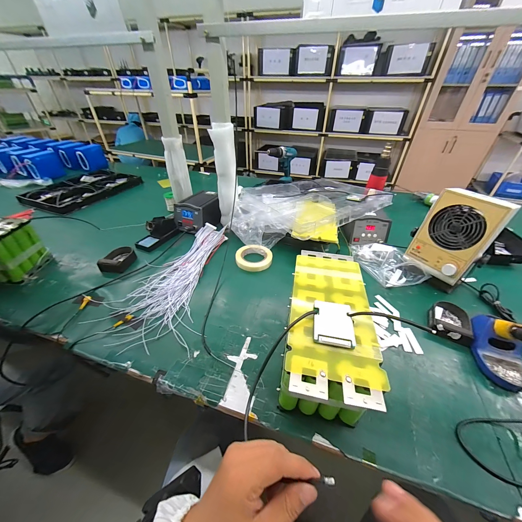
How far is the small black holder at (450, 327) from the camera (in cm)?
52.6
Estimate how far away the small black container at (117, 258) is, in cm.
72.4
